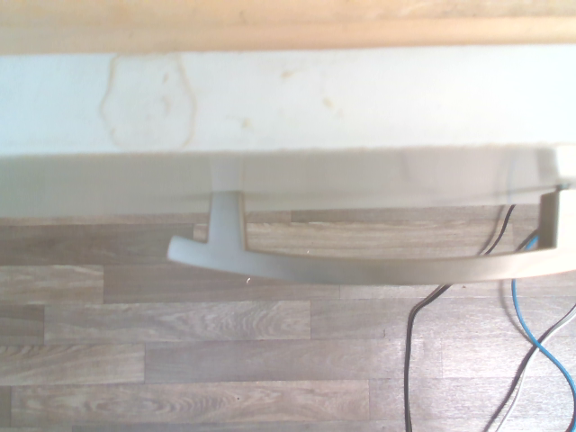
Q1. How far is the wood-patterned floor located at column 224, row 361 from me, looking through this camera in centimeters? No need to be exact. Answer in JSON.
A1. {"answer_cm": 91}

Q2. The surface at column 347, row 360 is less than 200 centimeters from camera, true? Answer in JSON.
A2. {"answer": true}

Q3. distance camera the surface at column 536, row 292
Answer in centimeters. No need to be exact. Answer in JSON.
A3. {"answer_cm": 92}

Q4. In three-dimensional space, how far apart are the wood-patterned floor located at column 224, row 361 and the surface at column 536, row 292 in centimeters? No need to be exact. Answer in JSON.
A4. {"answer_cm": 54}

